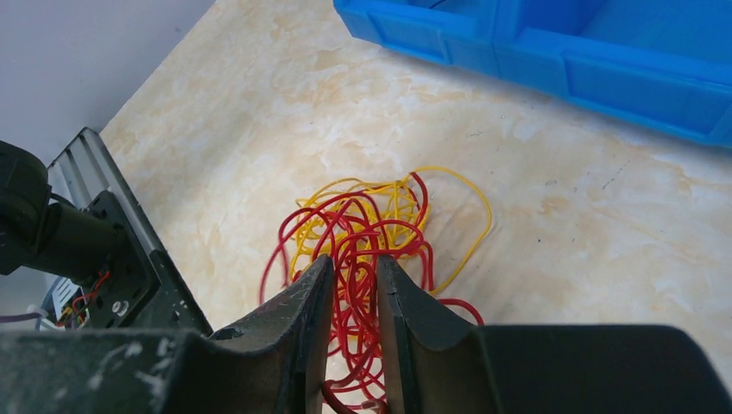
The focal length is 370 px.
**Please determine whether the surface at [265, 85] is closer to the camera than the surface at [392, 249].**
No

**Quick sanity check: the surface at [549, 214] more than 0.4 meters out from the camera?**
No

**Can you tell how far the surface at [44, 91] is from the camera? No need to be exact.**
About 0.53 meters

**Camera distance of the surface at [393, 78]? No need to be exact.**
About 0.32 meters

